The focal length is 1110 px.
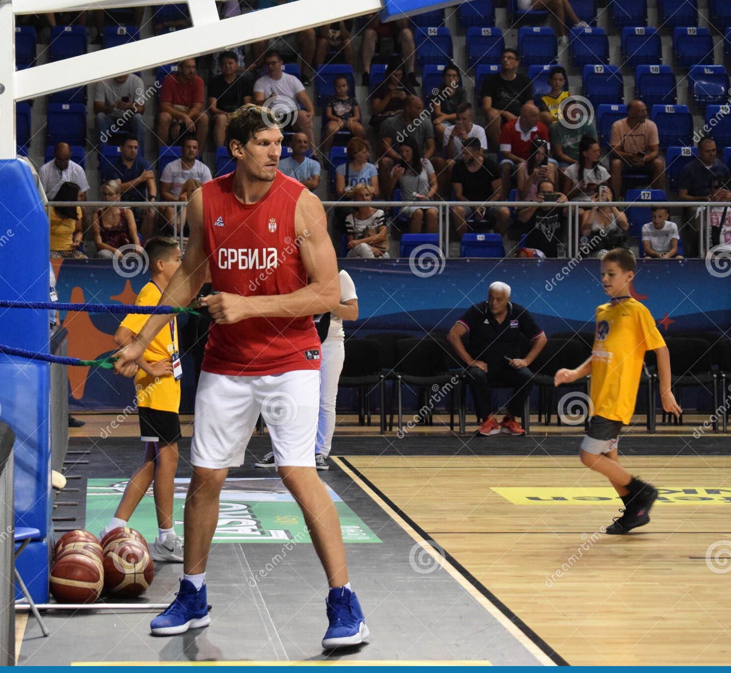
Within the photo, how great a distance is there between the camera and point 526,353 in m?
12.7

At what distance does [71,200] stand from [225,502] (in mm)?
5952

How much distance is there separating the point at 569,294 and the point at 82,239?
587 centimetres

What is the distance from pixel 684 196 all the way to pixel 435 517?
27.9 ft

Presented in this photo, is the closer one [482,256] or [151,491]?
[151,491]

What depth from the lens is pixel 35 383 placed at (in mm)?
5006

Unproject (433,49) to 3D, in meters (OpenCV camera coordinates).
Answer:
(0.95, -4.02, 15.63)

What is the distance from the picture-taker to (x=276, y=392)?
452cm

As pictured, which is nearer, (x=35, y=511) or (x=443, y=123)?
(x=35, y=511)

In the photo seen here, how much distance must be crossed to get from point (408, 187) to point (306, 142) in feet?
4.46

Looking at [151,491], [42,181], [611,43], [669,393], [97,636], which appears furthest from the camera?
[611,43]

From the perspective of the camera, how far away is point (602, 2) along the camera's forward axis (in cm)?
1669

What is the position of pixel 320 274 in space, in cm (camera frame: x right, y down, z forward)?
(-18, -25, 447)

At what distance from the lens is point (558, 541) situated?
263 inches

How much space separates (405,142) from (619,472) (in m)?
7.80

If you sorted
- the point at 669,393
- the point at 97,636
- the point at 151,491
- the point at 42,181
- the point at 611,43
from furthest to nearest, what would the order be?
the point at 611,43 → the point at 42,181 → the point at 151,491 → the point at 669,393 → the point at 97,636

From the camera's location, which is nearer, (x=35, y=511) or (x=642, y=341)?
(x=35, y=511)

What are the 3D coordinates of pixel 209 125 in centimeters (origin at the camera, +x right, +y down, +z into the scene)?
(-201, -272, 1436)

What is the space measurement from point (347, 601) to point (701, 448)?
759cm

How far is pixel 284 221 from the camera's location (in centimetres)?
451

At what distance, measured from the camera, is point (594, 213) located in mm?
13490

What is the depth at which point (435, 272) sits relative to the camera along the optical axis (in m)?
13.3

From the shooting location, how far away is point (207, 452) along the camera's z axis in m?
4.56
